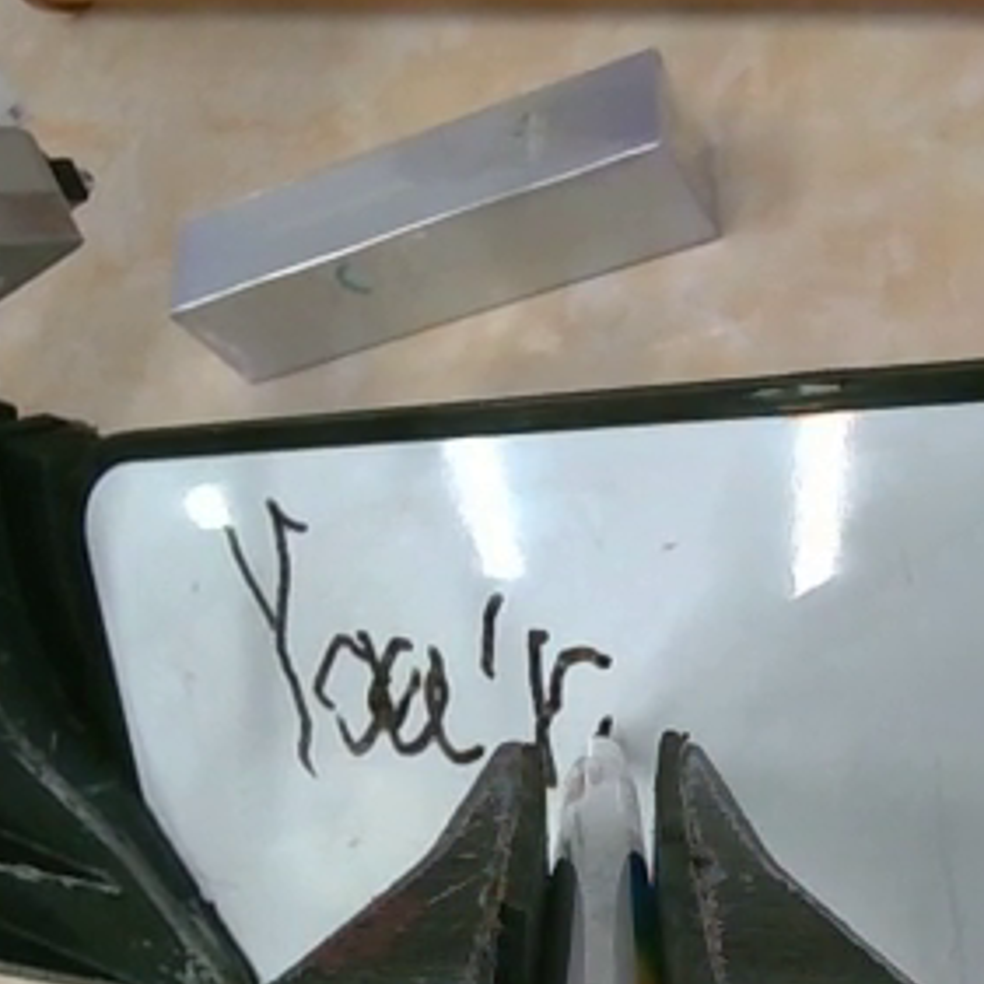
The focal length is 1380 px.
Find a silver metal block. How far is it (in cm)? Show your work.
Position in the image: (446, 211)
Opposite edges: (172, 313), (690, 141)
Span in the image = √((690 − 172)² + (313 − 141)²) = 546 px
Real span ≈ 16.9 cm
Depth = focal length × real span / span in the image = 1380 × 16.9 / 546 = 42.7 cm
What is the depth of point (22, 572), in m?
0.269
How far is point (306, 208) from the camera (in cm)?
41.8
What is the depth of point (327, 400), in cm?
44.5
